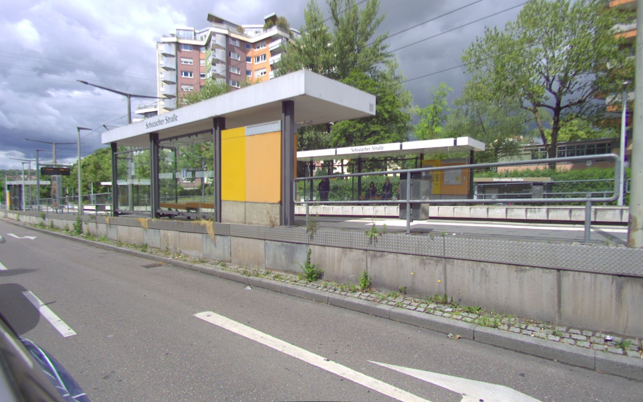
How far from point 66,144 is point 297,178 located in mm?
54140

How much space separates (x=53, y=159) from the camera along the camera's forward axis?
150 feet

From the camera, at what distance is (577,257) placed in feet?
11.1

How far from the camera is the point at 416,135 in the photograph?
61.4m

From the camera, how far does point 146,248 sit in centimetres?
1008

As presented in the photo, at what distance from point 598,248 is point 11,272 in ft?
34.4

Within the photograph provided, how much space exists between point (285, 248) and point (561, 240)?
418 cm

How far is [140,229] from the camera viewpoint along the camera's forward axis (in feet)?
35.1

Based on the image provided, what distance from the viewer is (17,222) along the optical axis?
2840cm

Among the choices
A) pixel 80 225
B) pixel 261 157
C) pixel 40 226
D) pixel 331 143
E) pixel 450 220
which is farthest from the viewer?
pixel 331 143

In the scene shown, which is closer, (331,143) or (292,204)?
(292,204)

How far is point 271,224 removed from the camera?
652cm

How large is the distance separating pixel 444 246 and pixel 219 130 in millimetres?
5621

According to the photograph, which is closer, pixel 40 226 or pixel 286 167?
pixel 286 167

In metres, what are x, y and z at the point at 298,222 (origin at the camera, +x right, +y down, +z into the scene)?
(-0.35, 0.45, 6.68)

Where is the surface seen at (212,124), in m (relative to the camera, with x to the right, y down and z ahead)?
(-2.73, -1.91, 8.75)

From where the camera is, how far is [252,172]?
689 cm

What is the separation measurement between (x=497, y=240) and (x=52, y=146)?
57.1 m

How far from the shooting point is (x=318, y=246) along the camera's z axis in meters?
5.67

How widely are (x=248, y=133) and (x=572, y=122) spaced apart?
28.6 meters

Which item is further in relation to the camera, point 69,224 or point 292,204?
point 69,224

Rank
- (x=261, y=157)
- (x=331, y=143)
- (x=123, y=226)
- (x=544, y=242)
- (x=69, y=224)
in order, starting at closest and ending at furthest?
1. (x=544, y=242)
2. (x=261, y=157)
3. (x=123, y=226)
4. (x=69, y=224)
5. (x=331, y=143)

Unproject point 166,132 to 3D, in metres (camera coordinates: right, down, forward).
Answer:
(-4.46, -1.95, 9.98)
